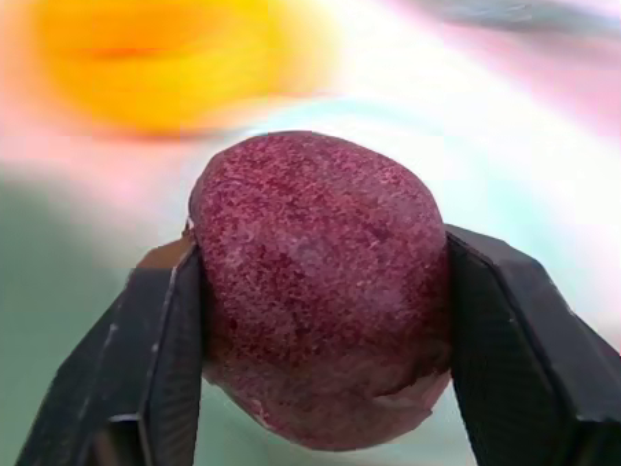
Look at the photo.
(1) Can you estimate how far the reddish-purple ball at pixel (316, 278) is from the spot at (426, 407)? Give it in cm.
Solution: 3.1 centimeters.
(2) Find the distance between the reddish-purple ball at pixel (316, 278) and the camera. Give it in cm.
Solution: 8.1 centimeters.
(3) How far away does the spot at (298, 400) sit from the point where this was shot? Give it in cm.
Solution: 8.4 centimeters.
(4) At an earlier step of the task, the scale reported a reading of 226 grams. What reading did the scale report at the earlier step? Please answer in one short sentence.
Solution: The scale reported a reading of 226 grams.
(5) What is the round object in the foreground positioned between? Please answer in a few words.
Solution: Between the dark gripper fingers.
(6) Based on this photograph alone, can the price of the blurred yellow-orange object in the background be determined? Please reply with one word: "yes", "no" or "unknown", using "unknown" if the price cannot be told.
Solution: Unknown
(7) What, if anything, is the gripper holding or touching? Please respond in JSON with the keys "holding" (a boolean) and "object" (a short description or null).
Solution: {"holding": true, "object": "round reddish-purple object"}
